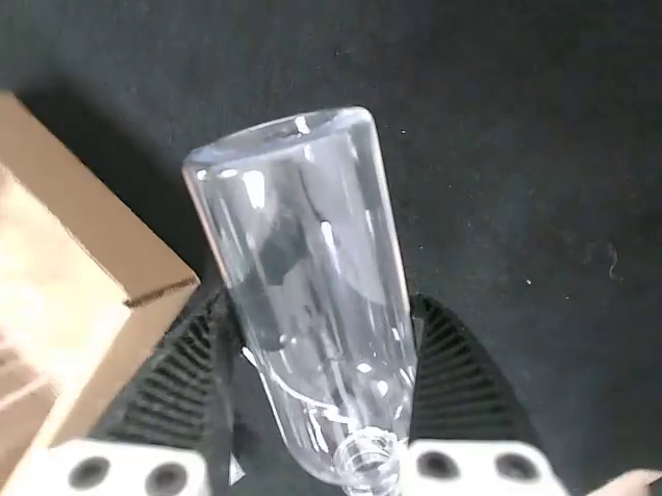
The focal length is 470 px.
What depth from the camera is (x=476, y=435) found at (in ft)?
0.278

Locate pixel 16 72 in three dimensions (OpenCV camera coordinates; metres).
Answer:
(-0.182, -0.102, 0.270)

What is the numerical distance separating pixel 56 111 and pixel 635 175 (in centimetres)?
28.3

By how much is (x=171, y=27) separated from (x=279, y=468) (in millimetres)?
233

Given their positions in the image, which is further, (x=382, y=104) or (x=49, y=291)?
(x=49, y=291)

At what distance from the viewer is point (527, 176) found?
0.186 metres

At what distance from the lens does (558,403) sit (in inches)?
7.87

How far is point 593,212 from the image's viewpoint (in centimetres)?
18.1

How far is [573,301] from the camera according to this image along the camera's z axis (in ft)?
0.623

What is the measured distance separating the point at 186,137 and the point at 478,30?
14.3cm

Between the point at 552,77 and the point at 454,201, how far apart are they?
0.057 metres

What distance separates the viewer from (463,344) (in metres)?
0.107

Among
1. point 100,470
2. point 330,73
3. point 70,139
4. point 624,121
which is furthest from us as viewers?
point 70,139

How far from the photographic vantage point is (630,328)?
0.607 ft

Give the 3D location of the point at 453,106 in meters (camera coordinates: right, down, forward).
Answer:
(0.049, -0.057, 0.189)

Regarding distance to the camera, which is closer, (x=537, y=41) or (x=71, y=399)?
(x=537, y=41)

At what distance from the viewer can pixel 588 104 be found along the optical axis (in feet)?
0.572
